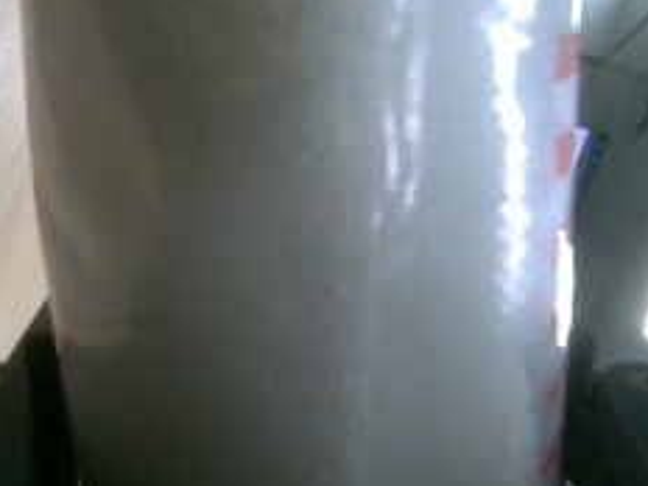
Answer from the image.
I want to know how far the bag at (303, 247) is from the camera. I'd estimate 58 millimeters.
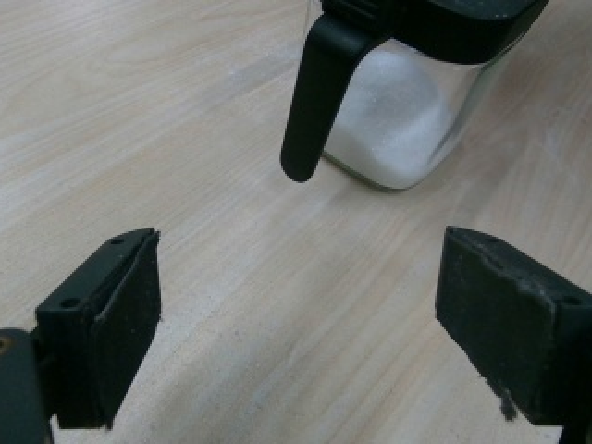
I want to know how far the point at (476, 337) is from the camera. I'd estimate 85 millimeters.
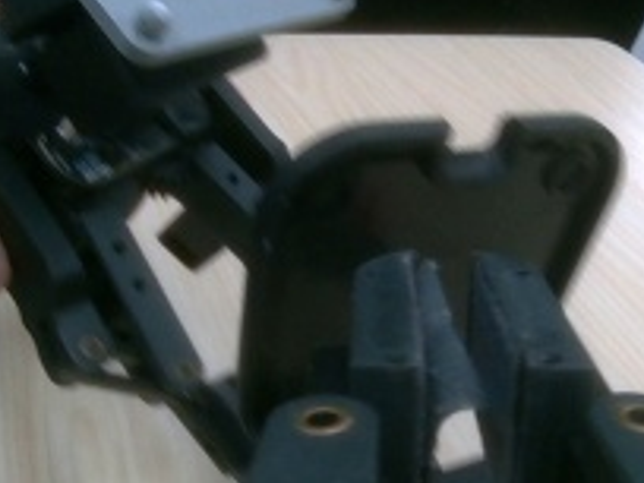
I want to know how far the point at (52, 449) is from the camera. I'd estimate 233 millimeters.
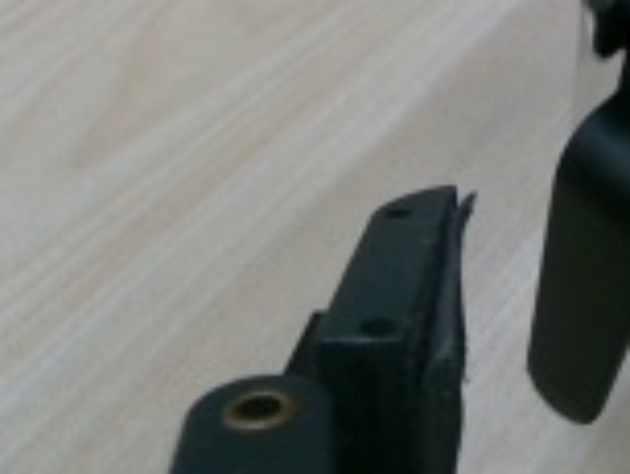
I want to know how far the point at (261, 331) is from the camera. I'd estimate 189 millimeters.
